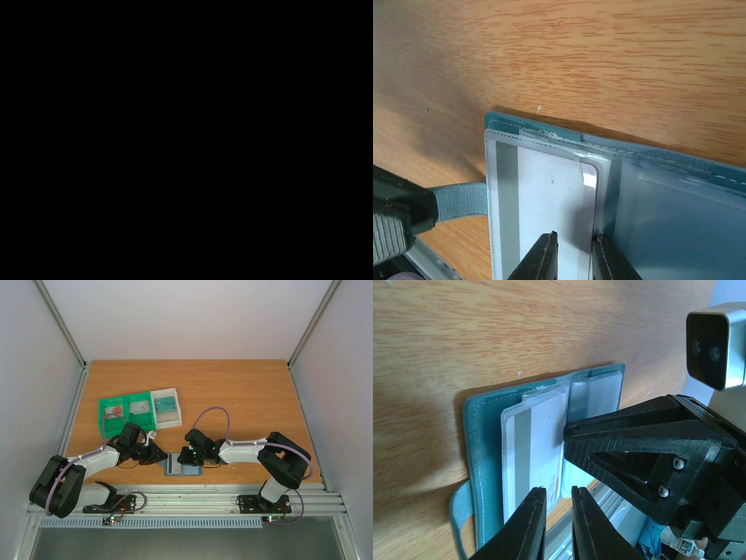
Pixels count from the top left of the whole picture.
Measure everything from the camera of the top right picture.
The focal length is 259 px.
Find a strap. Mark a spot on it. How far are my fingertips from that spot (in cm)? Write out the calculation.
Where the fingertips would meet: pixel (574, 246), depth ≈ 9.5 cm
Strap: pixel (464, 197), depth ≈ 12.1 cm
Ahead = object depth - fingertip depth = 12.1 - 9.5 = 2.6 cm
Right of the fingertips ≈ -5.2 cm
Down from the fingertips ≈ -1.4 cm
Distance = √(ahead² + right² + down²) = √(2.6² + (-5.2)² + (-1.4)²) = 6.0 cm
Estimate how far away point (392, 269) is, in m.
0.28
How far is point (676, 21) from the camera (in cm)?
6.9
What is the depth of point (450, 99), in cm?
15.0
